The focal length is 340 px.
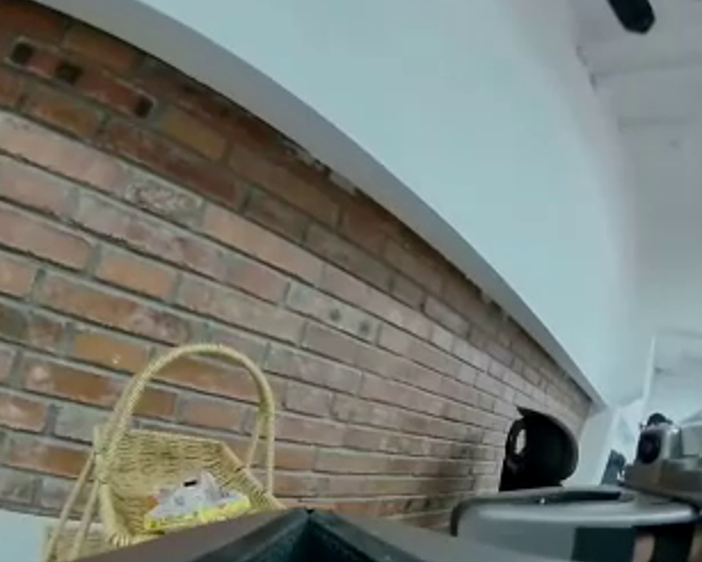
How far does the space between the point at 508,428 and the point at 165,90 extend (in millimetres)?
1484

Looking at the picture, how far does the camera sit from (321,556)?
0.266 feet

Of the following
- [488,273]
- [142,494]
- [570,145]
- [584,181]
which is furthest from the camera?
[584,181]

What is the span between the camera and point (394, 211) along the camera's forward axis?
68.0 cm

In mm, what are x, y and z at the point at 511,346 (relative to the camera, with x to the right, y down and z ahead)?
(578, 217, 1188)

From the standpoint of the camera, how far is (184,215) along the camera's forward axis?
0.47m

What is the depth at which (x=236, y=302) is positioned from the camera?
0.53 meters

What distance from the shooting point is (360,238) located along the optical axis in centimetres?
70.0

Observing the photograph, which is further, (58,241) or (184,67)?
(184,67)

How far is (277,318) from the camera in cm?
57.9

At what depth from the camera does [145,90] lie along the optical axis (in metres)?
0.43

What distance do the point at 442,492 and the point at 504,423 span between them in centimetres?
40.8

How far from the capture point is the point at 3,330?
306mm

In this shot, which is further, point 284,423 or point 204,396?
point 284,423

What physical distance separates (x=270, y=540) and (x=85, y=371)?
1.495 feet

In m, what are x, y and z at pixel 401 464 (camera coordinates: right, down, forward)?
(0.143, 0.472, 0.815)

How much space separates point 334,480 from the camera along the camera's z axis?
2.193ft

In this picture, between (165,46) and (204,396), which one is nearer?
(165,46)

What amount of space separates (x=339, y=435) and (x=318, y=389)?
12.6cm

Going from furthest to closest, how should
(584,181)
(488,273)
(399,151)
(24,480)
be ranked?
(584,181), (488,273), (399,151), (24,480)

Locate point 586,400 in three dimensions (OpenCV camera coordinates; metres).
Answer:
(1.726, 0.788, 2.191)

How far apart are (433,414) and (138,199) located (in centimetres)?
85.1

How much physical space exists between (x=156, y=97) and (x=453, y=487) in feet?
4.21
